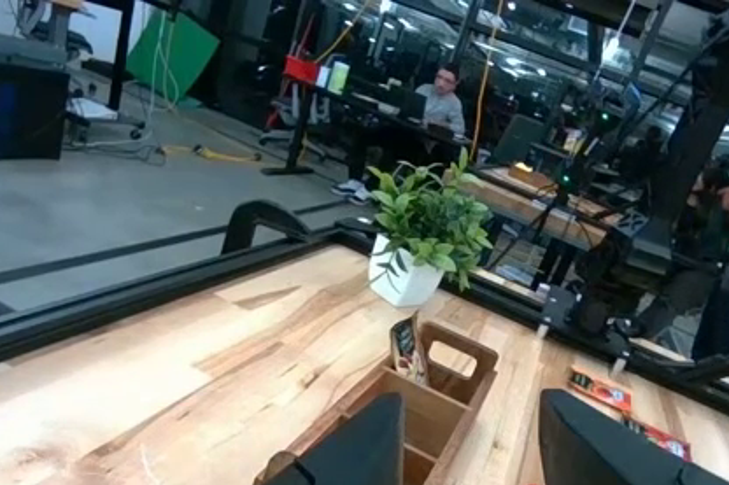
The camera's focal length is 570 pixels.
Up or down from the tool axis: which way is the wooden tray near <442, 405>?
Shift down.

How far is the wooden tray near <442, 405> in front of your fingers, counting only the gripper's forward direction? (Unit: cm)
25.9 cm or so.

